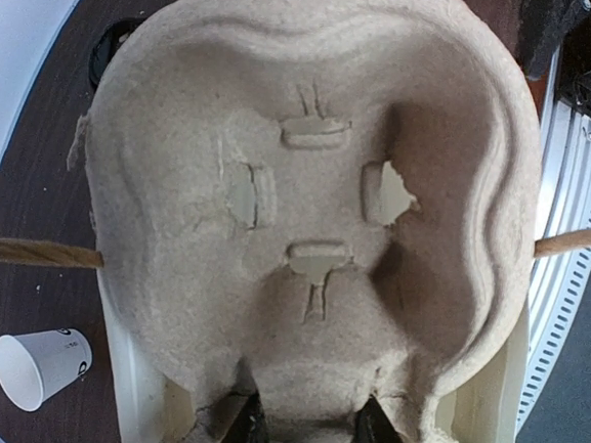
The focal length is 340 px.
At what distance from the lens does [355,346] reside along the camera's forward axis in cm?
8.6

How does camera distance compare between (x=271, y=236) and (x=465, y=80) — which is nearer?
(x=465, y=80)

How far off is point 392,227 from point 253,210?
4.5 centimetres

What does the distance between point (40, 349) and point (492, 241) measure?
0.41 metres

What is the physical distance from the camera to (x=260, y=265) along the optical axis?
0.11 m

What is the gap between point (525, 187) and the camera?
0.06m

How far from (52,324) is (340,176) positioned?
47.5cm

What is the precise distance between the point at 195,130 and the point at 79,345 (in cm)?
40.5

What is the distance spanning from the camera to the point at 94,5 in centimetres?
41.1

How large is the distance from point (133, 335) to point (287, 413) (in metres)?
0.05

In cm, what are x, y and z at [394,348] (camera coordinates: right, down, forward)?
(2.7, 3.5, 8.7)

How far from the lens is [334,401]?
80mm

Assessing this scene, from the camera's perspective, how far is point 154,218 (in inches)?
3.09

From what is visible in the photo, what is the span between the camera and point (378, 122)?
99mm

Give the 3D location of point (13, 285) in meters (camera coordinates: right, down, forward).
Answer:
(-0.428, 0.093, 0.397)

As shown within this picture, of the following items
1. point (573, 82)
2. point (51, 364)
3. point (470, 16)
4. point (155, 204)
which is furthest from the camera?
point (573, 82)

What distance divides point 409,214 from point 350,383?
0.165 ft

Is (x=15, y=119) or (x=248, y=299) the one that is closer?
(x=248, y=299)

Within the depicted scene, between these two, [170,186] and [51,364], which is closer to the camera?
[170,186]

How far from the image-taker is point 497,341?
0.07 metres

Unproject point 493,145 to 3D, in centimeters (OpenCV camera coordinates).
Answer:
(4.1, -1.6, 6.3)

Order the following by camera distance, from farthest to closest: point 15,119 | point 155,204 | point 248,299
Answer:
point 15,119
point 248,299
point 155,204

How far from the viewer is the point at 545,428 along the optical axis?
298mm
